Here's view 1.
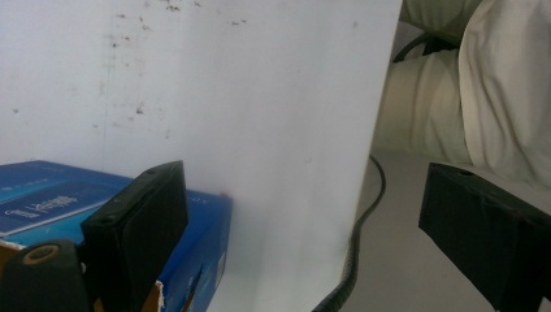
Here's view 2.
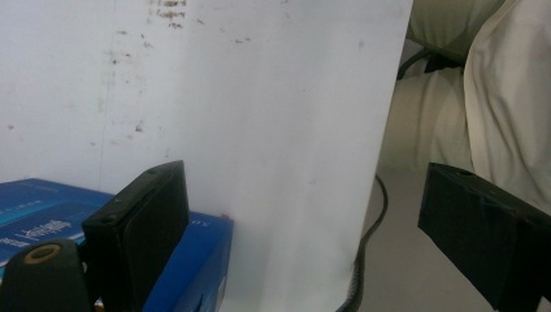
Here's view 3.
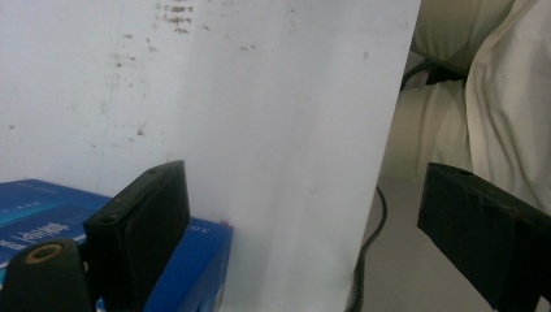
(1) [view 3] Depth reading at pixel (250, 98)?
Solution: Somewhere near 296 millimetres.
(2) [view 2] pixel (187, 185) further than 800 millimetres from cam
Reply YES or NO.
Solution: NO
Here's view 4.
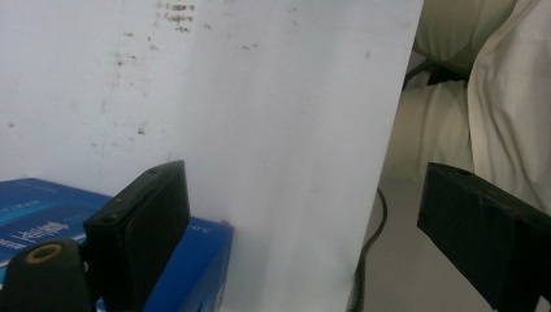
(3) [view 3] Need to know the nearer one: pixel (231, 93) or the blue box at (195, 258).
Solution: Looks like the blue box at (195, 258).
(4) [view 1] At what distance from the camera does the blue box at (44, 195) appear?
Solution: The depth is 240 millimetres.
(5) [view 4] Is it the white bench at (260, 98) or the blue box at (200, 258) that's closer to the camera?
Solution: It's the blue box.
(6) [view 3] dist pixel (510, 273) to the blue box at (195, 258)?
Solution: Best guess: 218 millimetres.
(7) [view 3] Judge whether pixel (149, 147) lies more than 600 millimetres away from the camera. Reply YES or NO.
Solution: NO
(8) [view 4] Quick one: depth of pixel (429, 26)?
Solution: It's roughly 426 millimetres from the lens.
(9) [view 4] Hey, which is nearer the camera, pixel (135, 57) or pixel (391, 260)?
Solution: Going with pixel (135, 57).
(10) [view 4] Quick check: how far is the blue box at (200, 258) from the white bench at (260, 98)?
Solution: Just about 165 millimetres.
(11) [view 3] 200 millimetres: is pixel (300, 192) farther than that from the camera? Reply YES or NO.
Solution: YES
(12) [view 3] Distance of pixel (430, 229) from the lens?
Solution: Roughly 88 millimetres.
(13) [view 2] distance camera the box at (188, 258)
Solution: That's 227 millimetres.
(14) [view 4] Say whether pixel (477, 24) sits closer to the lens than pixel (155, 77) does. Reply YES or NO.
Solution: NO
